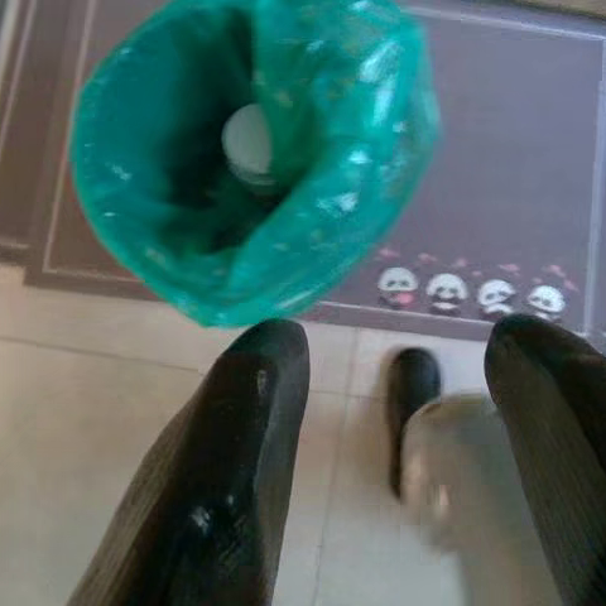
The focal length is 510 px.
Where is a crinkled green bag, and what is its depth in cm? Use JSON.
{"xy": [253, 152], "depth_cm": 52.1}
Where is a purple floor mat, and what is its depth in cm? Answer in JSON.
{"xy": [511, 190], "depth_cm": 66.0}
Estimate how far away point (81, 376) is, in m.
0.632
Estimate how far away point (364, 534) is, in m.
0.634
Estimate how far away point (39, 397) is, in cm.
63.0
